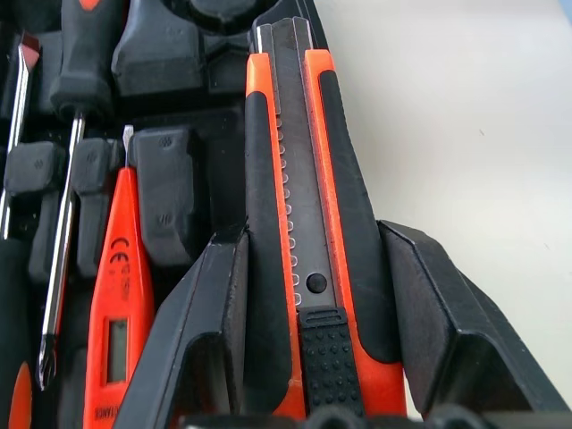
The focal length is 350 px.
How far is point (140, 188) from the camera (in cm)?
11.3
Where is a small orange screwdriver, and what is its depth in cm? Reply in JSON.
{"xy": [121, 304], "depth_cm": 10.1}
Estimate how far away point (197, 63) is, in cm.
13.4
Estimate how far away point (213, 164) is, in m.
0.130
